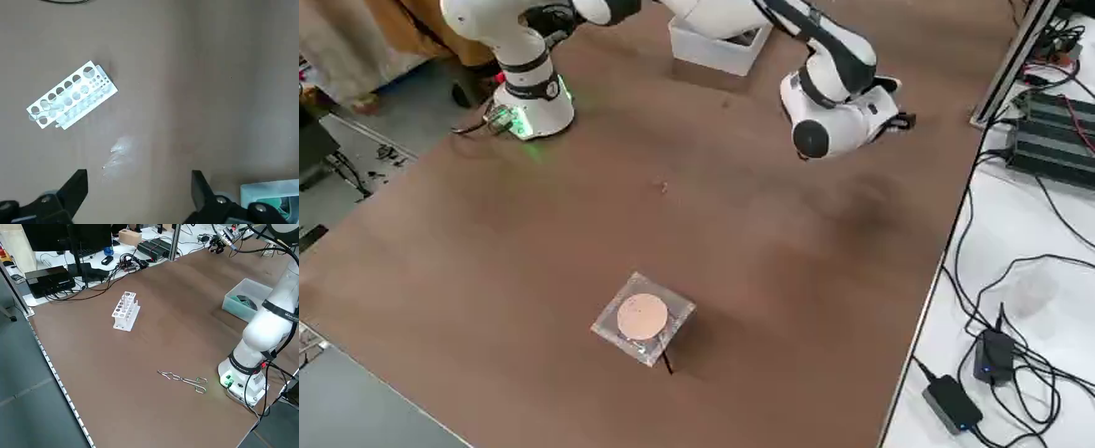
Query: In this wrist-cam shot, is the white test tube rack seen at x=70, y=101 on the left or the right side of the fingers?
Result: Left
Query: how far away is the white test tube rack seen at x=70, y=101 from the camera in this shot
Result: Approx. 48.6 centimeters
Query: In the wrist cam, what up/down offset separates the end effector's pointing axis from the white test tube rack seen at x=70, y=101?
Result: Up: 4.5 centimeters
